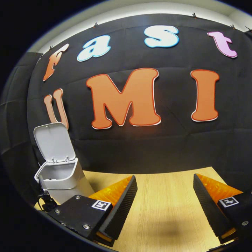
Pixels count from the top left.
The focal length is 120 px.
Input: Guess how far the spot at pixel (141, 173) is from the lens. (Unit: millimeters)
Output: 681 mm
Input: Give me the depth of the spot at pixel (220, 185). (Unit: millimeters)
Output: 70 mm
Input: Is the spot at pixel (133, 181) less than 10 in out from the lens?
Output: yes
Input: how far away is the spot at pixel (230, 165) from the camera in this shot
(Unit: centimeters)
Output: 49.8 cm
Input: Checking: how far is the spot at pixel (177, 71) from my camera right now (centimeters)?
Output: 43.4 cm
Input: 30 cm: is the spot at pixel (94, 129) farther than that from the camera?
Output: yes
